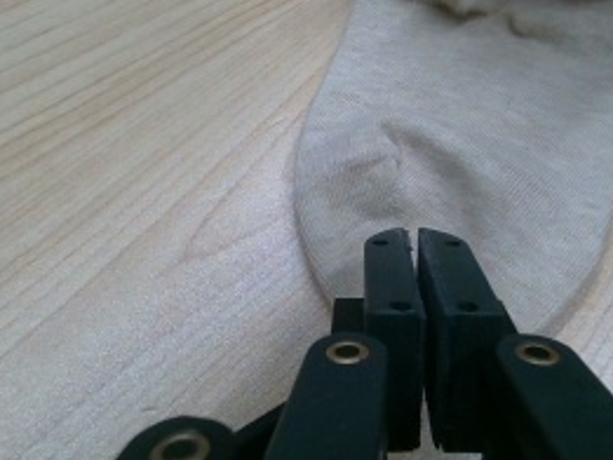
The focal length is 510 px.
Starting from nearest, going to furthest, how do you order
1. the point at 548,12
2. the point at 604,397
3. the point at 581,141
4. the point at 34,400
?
the point at 604,397
the point at 34,400
the point at 581,141
the point at 548,12

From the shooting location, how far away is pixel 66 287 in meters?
0.12

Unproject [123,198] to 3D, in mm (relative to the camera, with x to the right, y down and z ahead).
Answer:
(-44, -8, 131)

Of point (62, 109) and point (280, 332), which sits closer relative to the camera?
point (280, 332)

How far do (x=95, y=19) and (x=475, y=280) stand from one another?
14.1cm

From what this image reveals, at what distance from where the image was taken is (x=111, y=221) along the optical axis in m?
0.13

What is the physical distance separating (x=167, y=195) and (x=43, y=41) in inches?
2.66

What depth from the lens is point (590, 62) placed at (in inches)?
5.71

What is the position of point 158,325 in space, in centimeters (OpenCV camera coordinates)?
(-3.2, 2.1, 11.5)

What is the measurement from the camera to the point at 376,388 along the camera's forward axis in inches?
2.37

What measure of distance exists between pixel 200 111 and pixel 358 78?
45 millimetres

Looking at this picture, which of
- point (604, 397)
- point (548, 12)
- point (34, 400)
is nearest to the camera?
point (604, 397)

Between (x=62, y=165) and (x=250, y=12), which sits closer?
(x=62, y=165)

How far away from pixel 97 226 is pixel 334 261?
5.7 cm

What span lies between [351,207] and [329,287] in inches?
0.85

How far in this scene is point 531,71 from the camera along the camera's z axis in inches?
5.70

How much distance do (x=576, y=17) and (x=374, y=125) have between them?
0.255 ft

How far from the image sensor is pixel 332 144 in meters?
0.14

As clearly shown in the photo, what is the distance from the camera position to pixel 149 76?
150 mm

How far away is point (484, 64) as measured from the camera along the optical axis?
147mm

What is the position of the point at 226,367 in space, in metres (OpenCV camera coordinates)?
(-0.017, 0.029, 0.110)

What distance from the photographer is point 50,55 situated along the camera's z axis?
154mm

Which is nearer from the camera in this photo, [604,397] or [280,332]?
[604,397]
